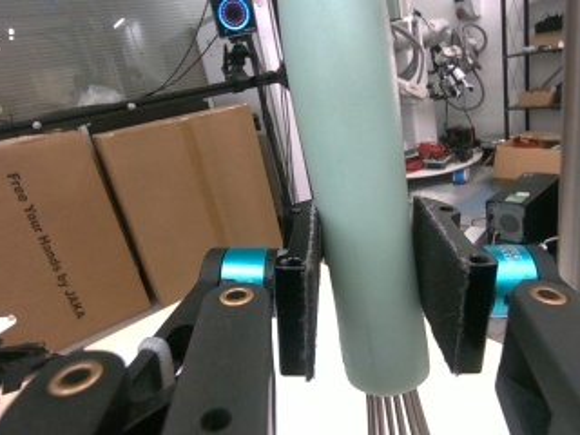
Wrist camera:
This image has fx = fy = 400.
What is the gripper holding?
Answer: The gripper is holding a pale green cylindrical handle with thin metal wires coming out of its lower end.
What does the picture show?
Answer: A black robot gripper holds a pale green handle above a white surface in a lab-like room.
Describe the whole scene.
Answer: A black gripper with blue bands grasps a pale green handle with metal wires at its lower end, above a white surface. Large cardboard boxes stand on the left, one printed with "Free Your Hands by JAKA". Behind are a camera-like device with a glowing blue ring, white robotic equipment with cables, and shelves.
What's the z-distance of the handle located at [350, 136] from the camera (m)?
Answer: 0.09
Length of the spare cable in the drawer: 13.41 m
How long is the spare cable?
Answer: The spare cable is 13.41 m long.
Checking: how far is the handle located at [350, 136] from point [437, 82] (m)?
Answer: 3.54
